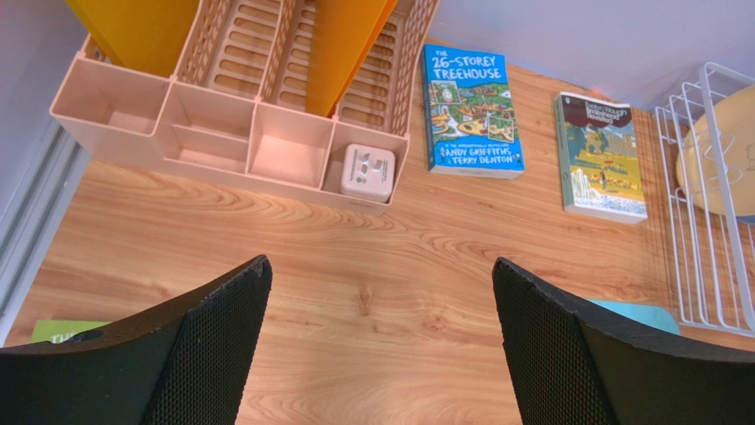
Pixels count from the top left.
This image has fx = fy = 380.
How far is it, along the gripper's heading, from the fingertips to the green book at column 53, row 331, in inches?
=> ~2.2 inches
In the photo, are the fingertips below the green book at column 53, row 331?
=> no
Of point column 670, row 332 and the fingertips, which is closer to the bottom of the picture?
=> point column 670, row 332
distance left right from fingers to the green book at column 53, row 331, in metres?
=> left 0.299 metres
